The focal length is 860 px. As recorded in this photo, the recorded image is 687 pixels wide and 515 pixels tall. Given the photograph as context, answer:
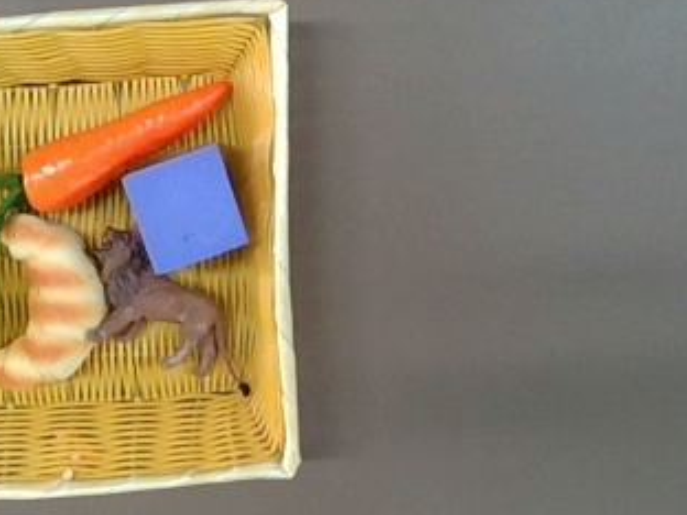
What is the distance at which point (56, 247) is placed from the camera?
0.519m

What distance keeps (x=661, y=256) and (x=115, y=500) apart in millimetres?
413

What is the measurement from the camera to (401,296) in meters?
0.590

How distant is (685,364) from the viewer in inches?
24.59

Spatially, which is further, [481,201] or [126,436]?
[481,201]

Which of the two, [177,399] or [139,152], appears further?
[177,399]

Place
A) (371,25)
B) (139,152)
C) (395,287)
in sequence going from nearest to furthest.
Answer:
(139,152)
(371,25)
(395,287)

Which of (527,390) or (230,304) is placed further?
(527,390)

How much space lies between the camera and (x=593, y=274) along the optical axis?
603 millimetres

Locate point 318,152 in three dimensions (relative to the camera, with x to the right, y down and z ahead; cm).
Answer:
(-1.8, -6.9, 56.4)

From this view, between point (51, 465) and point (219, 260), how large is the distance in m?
0.171

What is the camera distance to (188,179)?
0.492 m

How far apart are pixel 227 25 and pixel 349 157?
0.414 ft

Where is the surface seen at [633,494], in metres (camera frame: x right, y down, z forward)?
(0.203, 0.169, 0.639)

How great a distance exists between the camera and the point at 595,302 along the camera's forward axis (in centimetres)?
60.7

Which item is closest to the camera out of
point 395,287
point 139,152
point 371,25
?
point 139,152

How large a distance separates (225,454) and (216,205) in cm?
16.1

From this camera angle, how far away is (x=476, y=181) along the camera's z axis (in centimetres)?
58.1

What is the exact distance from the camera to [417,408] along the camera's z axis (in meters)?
0.607

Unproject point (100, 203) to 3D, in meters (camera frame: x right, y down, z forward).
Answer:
(-0.158, -0.035, 0.539)

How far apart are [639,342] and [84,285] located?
14.87 inches

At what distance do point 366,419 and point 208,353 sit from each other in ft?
0.409

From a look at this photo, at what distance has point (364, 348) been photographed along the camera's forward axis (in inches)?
23.37
